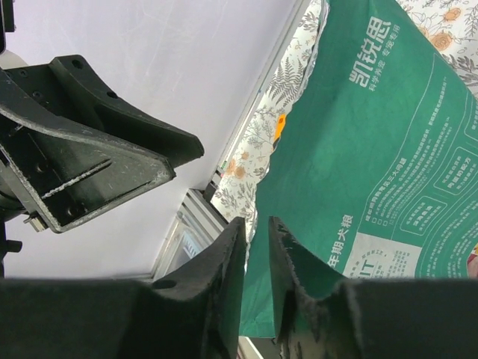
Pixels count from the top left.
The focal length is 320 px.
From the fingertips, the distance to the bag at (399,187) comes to 12 cm.
